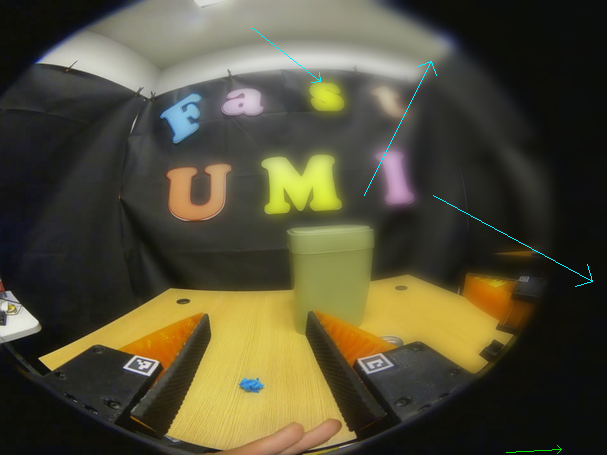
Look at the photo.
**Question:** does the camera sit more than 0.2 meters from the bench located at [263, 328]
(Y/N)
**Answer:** Y

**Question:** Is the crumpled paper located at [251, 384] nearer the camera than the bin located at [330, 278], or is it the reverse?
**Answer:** the crumpled paper

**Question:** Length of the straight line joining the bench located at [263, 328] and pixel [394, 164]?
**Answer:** 0.960 meters

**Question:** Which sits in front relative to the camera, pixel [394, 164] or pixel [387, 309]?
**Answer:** pixel [387, 309]

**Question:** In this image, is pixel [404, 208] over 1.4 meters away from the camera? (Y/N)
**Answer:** N

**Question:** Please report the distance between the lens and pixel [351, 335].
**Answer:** 0.111 meters

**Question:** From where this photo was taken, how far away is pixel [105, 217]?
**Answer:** 0.594 meters

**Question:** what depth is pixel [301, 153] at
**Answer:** 0.954 meters

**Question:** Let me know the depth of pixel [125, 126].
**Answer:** 0.657 meters

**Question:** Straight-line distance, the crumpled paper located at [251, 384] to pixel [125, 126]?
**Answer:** 1.389 meters

